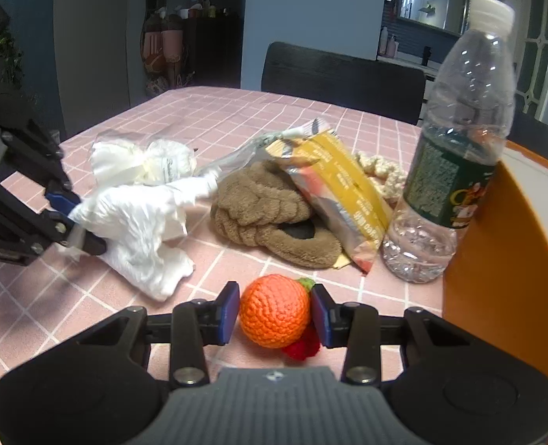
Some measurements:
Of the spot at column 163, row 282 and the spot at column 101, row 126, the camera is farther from the spot at column 101, row 126.
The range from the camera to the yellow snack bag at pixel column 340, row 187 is 23 centimetres.
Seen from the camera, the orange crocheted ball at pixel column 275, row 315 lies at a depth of 13 centimetres.
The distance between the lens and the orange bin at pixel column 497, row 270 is 14 centimetres.
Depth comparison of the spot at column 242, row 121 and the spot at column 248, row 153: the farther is the spot at column 242, row 121.
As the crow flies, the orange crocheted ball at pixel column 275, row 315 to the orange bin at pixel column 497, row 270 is 13 centimetres.
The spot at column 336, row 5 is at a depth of 146 centimetres.
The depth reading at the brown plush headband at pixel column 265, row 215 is 22 centimetres.
